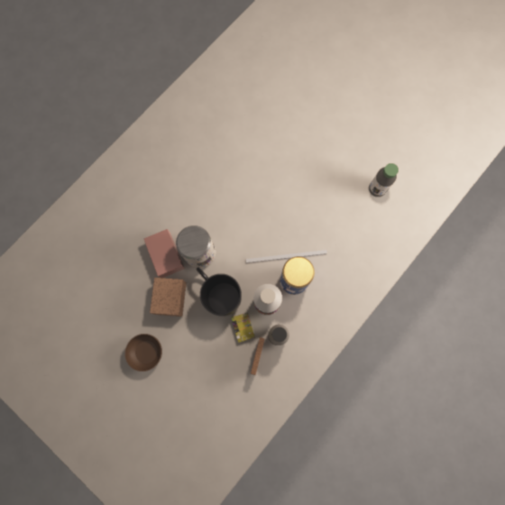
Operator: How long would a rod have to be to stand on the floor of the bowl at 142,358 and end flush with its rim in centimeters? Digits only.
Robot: 2.4
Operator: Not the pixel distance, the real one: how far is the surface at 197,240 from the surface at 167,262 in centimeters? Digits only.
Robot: 11.1
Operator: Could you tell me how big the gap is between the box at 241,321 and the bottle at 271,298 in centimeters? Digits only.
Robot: 2.1
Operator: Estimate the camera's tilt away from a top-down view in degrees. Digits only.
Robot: 13
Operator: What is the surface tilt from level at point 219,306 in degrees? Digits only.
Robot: 1
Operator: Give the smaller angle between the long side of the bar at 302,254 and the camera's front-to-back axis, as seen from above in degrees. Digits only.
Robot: 89
